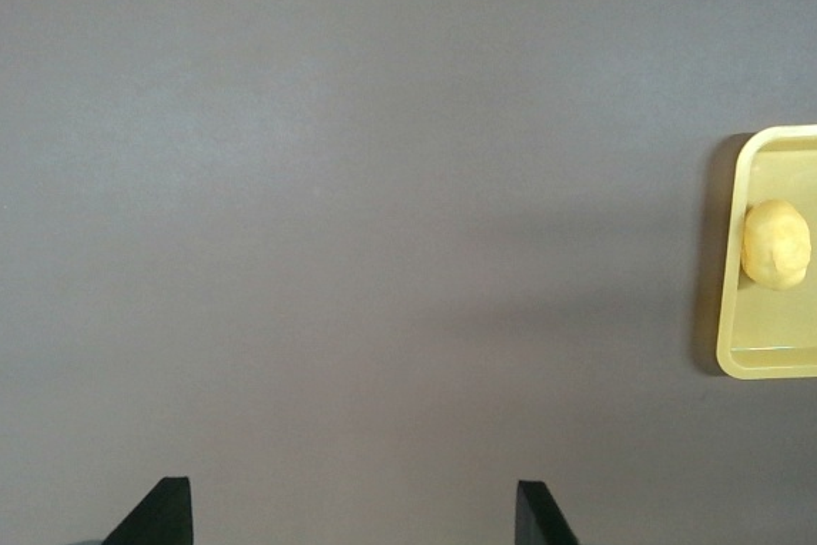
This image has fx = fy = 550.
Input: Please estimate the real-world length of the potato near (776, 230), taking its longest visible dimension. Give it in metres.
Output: Approx. 0.090 metres.
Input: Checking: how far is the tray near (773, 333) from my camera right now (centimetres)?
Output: Approx. 60.3 centimetres.
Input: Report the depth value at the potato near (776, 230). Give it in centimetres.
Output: Approx. 54.5 centimetres.
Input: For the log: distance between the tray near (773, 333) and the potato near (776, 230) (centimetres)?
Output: Approx. 12.6 centimetres.
